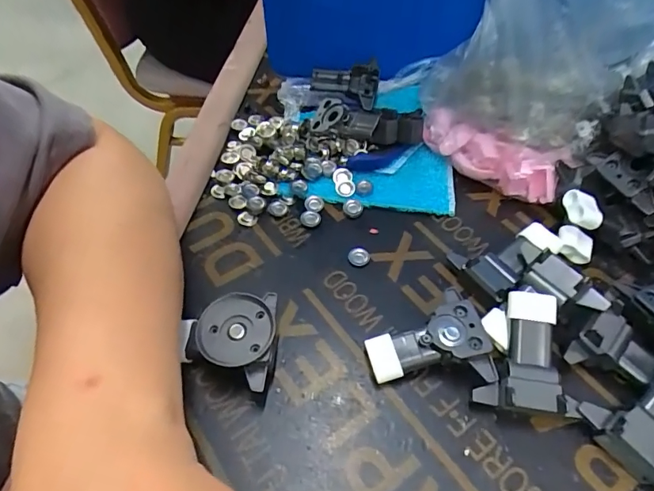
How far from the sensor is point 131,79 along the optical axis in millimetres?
930

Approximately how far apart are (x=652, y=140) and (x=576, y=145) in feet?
0.178

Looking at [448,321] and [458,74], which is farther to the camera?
[458,74]

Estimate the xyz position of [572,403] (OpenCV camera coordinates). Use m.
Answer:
(0.131, 0.084, 0.244)

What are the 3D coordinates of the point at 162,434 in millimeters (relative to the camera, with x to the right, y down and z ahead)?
(-57, 66, 159)

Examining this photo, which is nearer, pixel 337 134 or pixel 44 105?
pixel 44 105

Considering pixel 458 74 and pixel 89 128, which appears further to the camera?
pixel 458 74

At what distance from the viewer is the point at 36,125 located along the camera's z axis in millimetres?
246

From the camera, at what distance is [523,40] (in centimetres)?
30.4

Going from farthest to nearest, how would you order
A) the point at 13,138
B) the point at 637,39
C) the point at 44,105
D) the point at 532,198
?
the point at 532,198, the point at 637,39, the point at 44,105, the point at 13,138

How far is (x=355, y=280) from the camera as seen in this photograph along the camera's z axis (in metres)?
0.303

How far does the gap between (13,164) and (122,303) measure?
97mm

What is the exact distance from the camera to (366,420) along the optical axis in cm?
24.7

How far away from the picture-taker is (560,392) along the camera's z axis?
23.8 cm

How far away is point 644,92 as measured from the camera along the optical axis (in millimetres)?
313

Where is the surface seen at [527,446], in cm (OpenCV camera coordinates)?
(10.7, 10.7, 24.3)

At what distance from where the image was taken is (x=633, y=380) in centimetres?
25.9

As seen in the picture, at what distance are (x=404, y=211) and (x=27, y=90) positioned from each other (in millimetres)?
250

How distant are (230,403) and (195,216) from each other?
0.141 meters

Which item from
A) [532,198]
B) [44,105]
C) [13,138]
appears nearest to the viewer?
[13,138]

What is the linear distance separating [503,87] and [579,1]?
0.220ft

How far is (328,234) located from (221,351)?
118 mm

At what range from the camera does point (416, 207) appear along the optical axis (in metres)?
0.339
